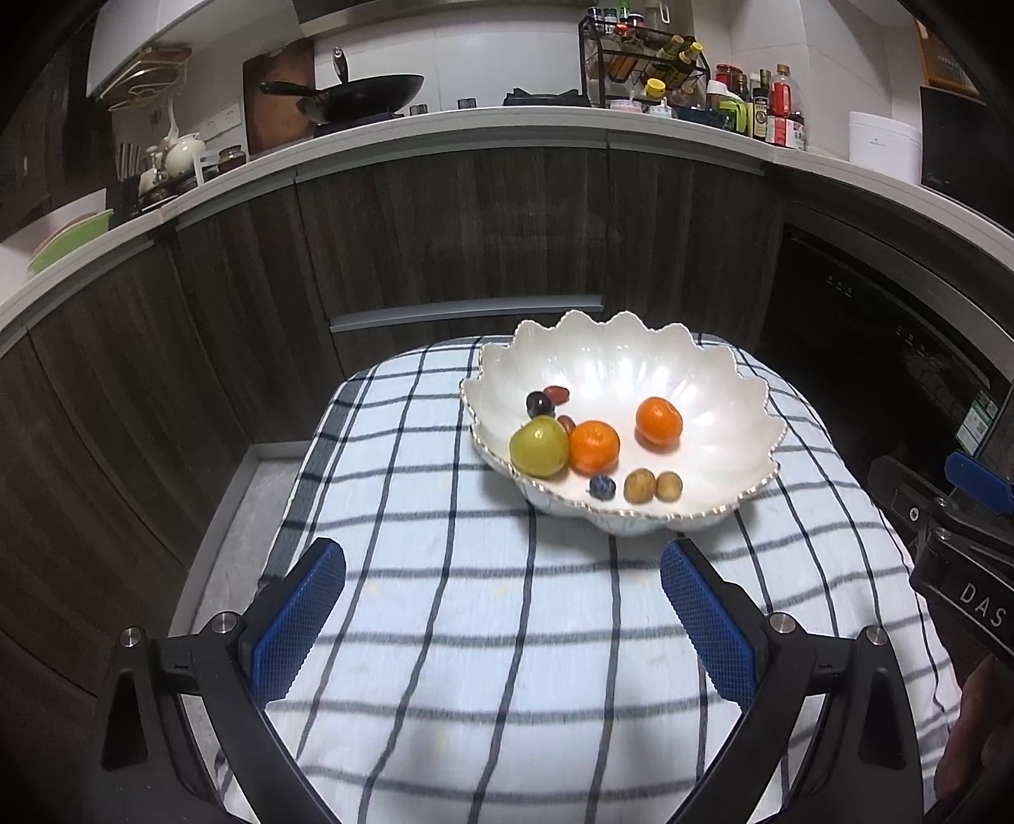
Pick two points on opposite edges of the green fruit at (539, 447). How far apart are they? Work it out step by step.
Actual size ≈ 4.5 cm
Edges: (522, 426), (558, 471)
Size in the image = √((558 - 522)² + (471 - 426)²) = 58 px
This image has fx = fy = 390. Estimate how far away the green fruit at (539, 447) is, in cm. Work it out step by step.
Depth = focal length × actual size / size in the image = 390 × 4.5 / 58 = 30.3 cm
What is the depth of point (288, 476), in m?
0.988
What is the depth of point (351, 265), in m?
0.686
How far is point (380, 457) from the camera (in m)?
0.357
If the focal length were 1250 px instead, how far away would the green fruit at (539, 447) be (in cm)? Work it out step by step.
Depth = focal length × actual size / size in the image = 1250 × 4.5 / 58 = 97.0 cm
